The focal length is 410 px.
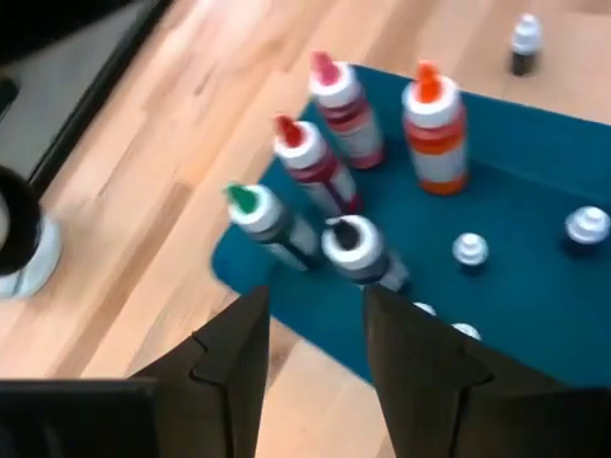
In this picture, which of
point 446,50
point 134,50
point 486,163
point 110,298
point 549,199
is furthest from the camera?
point 134,50

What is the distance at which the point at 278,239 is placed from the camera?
0.27 metres

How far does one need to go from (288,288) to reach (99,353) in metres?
0.22

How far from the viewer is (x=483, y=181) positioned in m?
0.31

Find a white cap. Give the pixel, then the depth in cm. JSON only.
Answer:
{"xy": [353, 248], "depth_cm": 22.2}

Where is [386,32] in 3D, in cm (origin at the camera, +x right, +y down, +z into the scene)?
(7.6, -18.7, 39.6)

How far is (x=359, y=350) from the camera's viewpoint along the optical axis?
0.977 feet

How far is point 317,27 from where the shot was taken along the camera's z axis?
0.44 m

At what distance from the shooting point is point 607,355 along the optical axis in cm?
24.4

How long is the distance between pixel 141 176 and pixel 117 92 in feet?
0.54

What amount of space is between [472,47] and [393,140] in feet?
0.34

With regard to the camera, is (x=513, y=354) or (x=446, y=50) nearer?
(x=513, y=354)

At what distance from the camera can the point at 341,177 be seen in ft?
0.95

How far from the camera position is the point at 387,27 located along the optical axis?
1.304 ft

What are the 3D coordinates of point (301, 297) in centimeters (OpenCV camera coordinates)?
(-0.4, 5.4, 32.9)

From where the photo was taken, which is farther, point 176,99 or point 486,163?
point 176,99

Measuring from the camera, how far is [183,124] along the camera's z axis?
47.2 cm

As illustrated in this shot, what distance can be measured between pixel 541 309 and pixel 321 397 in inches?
6.25
